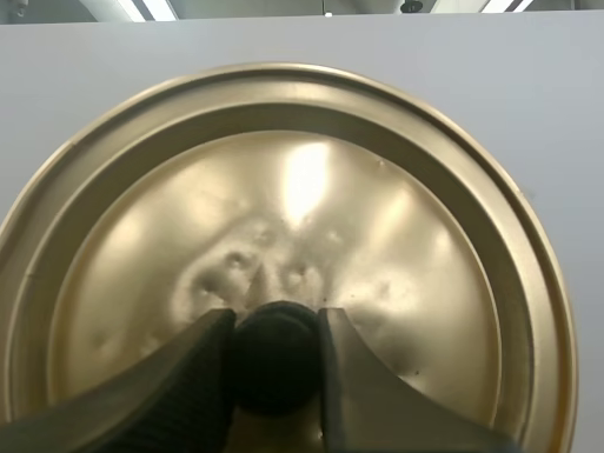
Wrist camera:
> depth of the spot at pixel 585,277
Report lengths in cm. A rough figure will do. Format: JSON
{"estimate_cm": 40}
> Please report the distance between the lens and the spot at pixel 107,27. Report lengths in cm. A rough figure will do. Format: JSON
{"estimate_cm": 44}
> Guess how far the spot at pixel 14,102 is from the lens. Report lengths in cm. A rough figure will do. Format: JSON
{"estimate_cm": 43}
